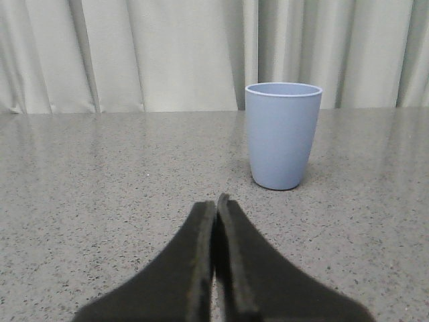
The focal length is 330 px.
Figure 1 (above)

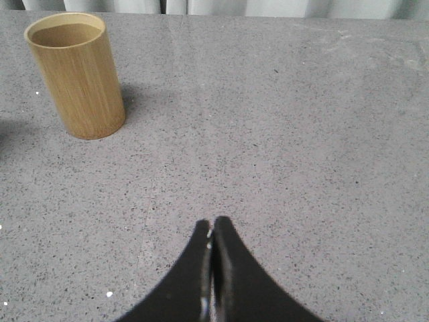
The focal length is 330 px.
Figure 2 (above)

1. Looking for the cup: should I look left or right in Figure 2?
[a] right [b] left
b
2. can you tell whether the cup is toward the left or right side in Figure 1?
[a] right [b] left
a
